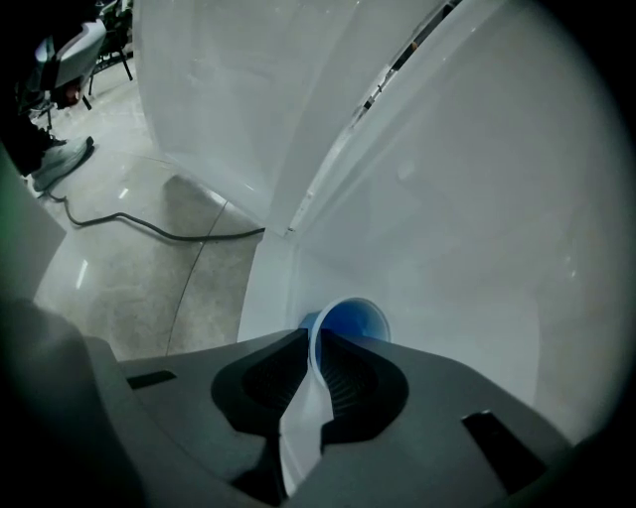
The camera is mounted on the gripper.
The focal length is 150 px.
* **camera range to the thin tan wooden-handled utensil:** Not in this picture
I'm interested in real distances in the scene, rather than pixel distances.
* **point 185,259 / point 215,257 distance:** 2.0 inches
